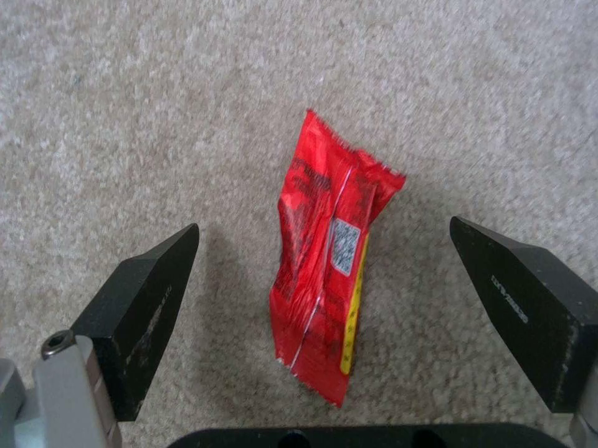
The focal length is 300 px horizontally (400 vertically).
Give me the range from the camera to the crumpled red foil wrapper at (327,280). 10 cm
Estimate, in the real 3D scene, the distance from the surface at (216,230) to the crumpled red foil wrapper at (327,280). 5 cm
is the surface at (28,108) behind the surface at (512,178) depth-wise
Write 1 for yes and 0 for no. 1
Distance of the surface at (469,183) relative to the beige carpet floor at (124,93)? 15 cm
